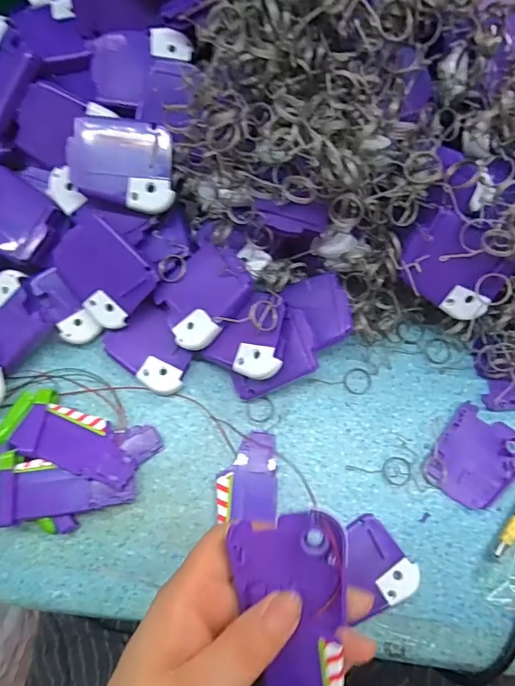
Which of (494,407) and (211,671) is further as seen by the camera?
(494,407)

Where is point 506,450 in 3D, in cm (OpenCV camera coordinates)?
(15.9, 7.0, 30.2)

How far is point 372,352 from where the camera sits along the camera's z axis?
1.082 feet

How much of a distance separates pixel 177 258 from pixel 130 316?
0.161 feet

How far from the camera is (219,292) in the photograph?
30.2 cm

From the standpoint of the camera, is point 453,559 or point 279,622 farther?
point 453,559

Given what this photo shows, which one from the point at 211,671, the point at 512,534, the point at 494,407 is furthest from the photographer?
the point at 494,407

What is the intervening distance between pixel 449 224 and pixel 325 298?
82mm

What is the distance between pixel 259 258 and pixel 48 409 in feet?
0.551

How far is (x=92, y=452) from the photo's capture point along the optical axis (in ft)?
0.968

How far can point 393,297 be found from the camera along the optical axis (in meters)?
0.309

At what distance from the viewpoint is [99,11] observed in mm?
313

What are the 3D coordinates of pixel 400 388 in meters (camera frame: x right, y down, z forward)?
(0.097, 0.032, 0.323)

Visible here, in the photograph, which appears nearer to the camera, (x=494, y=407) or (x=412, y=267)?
(x=412, y=267)

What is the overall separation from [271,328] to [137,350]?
95 mm

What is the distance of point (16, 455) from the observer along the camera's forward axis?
0.946 feet

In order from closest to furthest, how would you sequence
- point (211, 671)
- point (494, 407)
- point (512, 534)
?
1. point (211, 671)
2. point (512, 534)
3. point (494, 407)

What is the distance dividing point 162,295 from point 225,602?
18.8cm

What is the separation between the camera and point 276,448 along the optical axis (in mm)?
310

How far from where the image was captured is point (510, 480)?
0.298m

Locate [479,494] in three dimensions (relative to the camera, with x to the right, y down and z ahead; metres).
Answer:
(0.140, 0.096, 0.296)

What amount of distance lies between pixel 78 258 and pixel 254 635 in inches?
9.47

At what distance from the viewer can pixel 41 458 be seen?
29.4 centimetres
